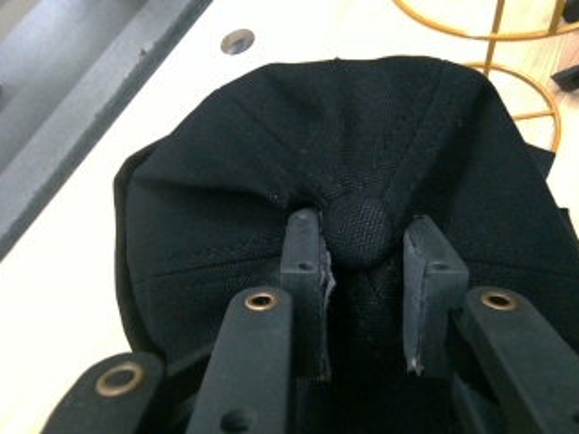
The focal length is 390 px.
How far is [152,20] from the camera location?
1569 mm

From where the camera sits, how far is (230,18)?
549mm

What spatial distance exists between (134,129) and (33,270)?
0.664 feet

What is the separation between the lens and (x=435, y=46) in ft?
1.427

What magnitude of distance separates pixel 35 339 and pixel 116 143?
24.1cm

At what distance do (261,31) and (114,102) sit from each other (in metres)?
1.115

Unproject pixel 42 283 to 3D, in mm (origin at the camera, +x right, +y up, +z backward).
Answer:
(-275, -74, -456)

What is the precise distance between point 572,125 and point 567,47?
98 millimetres

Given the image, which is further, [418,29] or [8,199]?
[8,199]

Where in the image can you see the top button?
(359, 232)

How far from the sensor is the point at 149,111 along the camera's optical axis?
0.519 meters

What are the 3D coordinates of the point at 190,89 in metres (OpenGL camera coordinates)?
(-0.126, 0.164, -0.514)

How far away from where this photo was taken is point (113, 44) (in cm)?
157.3

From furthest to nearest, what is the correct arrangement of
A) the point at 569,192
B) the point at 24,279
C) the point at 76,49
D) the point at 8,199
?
the point at 76,49 → the point at 8,199 → the point at 24,279 → the point at 569,192

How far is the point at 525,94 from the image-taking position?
380 mm

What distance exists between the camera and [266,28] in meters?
0.523

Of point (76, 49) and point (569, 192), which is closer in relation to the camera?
point (569, 192)

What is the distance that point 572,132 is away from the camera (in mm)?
351
